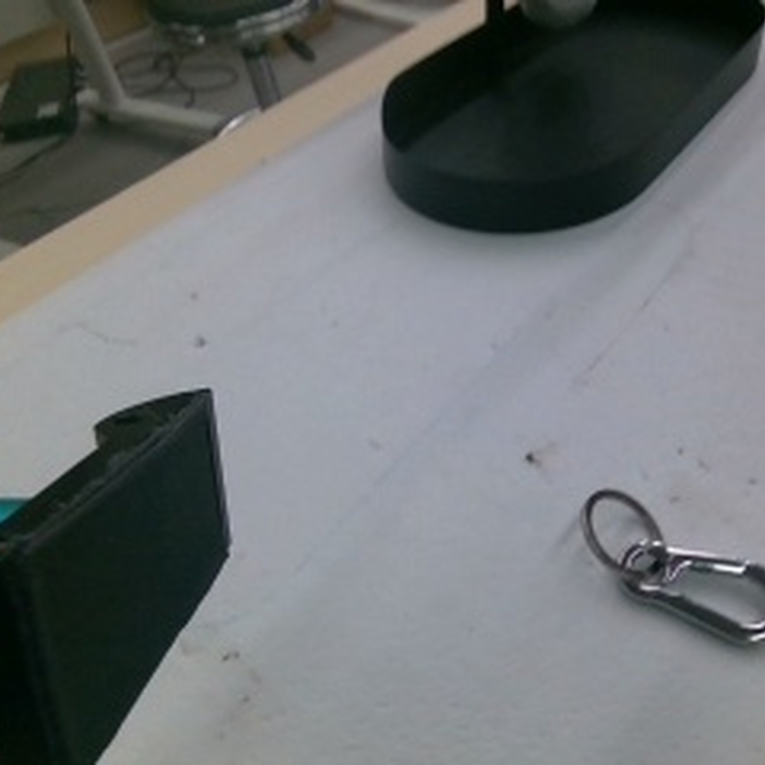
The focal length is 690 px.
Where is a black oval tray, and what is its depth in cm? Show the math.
Position in the image: (540, 119)
Edge pixels: (383, 130), (723, 104)
Size in the image = √((723 − 383)² + (130 − 104)²) = 341 px
Actual size ≈ 19.2 cm
Depth = focal length × actual size / size in the image = 690 × 19.2 / 341 = 38.9 cm
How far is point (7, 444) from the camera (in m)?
0.27
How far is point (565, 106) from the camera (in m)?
0.42
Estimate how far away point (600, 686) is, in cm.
19.4
